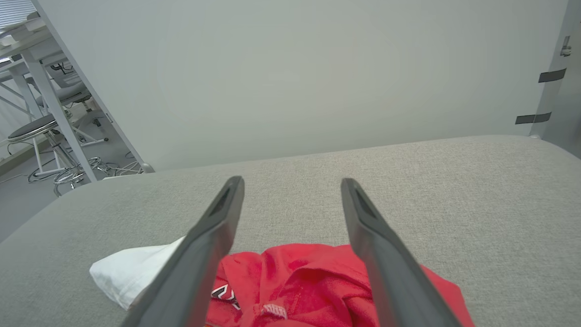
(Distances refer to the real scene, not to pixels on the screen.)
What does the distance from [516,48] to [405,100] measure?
8.27 inches

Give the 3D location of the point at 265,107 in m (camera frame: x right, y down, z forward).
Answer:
(-0.067, -0.148, 0.643)

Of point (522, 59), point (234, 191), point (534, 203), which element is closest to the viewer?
point (234, 191)

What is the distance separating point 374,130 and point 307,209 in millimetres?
366

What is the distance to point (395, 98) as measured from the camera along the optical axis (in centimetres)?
55.7

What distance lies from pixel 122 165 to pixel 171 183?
1.405 m

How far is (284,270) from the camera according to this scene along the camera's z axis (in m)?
0.220

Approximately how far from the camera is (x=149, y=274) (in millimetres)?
241

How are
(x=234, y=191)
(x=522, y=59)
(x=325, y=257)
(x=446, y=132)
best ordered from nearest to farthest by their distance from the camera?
(x=234, y=191), (x=325, y=257), (x=522, y=59), (x=446, y=132)

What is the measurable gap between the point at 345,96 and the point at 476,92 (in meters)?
0.268

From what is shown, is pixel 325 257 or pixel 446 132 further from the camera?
pixel 446 132

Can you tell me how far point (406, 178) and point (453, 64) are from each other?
31.2cm

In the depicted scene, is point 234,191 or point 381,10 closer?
point 234,191

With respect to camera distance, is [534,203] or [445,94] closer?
[534,203]

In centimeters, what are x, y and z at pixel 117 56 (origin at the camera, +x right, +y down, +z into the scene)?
(-47.6, -29.5, 64.3)

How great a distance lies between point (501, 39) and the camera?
0.448m

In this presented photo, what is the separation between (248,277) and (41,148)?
3275 mm

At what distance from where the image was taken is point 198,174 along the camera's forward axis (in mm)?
495

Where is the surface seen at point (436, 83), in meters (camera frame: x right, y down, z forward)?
(0.310, -0.169, 0.519)

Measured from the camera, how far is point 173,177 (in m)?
0.513

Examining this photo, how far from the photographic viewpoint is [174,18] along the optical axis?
0.548 meters

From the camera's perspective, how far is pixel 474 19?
1.440ft

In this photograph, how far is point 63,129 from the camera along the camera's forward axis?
1.076 m
